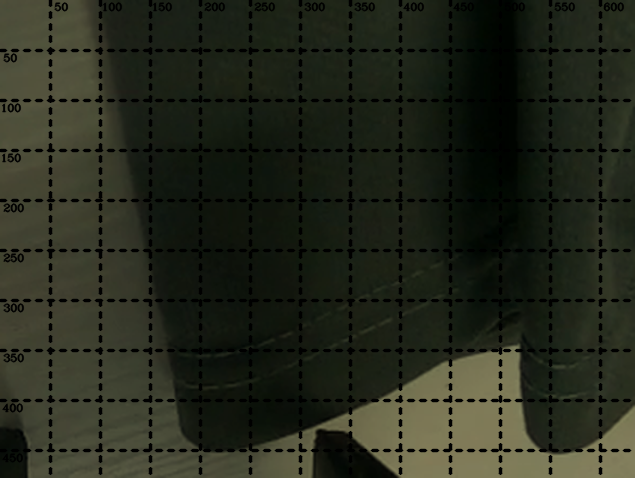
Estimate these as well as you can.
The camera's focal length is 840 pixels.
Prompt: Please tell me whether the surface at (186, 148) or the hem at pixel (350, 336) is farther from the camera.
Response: The hem at pixel (350, 336)

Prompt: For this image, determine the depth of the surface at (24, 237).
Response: 0.120 m

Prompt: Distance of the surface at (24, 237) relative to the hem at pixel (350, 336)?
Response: 0.059 m

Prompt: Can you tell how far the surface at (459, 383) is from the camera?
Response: 0.182 m

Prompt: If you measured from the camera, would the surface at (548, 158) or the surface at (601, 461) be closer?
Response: The surface at (548, 158)

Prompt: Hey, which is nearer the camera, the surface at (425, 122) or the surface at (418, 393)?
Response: The surface at (425, 122)

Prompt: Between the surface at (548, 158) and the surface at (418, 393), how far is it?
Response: 0.068 m

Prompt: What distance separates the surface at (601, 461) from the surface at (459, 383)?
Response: 0.068 m

